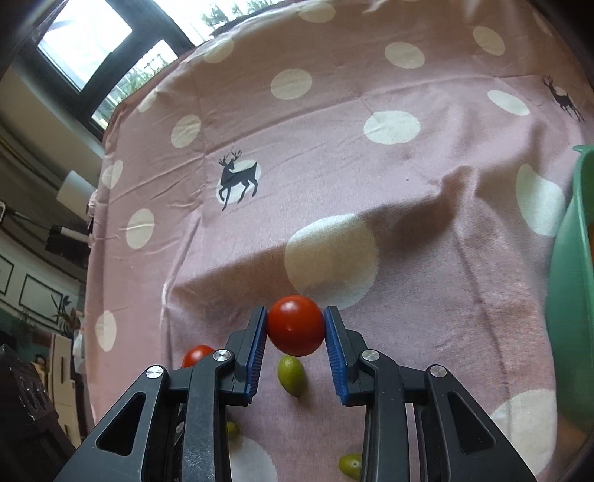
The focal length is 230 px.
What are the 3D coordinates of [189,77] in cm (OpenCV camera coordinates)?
(-20.3, -34.0, 31.0)

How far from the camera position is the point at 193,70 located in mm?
303

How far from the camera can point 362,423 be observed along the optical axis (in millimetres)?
108

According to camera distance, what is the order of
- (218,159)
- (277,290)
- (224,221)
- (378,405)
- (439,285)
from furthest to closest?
(218,159), (224,221), (277,290), (439,285), (378,405)

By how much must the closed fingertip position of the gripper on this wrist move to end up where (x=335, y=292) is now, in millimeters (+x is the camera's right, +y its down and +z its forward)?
(26, -10, 26)

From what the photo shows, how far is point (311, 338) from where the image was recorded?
10.9 cm

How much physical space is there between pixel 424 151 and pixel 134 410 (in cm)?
26.3

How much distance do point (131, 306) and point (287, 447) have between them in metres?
0.28

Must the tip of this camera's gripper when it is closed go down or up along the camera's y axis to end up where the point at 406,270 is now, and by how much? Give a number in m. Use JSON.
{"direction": "up", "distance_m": 0.026}

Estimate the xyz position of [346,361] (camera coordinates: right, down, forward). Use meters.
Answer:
(0.018, 0.039, 0.074)

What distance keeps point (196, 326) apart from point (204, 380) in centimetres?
14.2

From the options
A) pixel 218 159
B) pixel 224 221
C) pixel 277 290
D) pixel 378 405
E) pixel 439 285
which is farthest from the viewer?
pixel 218 159

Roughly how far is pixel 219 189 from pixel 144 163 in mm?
206

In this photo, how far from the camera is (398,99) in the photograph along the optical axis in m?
0.22

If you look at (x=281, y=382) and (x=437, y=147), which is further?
(x=437, y=147)

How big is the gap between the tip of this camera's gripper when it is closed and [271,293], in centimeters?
4.7

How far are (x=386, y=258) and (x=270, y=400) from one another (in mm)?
130

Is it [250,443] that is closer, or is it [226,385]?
[226,385]

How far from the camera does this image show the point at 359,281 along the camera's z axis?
0.491 feet

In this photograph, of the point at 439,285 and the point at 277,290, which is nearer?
the point at 439,285

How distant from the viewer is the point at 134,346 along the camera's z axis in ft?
0.77

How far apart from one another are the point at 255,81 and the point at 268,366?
395 mm

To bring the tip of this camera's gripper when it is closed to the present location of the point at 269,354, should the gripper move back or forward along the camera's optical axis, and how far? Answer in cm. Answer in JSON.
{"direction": "forward", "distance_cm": 3.2}

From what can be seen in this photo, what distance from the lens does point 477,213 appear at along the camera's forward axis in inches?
4.20

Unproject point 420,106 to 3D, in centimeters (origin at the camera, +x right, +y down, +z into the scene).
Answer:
(15.0, -17.6, 20.3)

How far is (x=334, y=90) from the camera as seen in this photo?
0.26 m

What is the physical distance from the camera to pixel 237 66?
29.1 centimetres
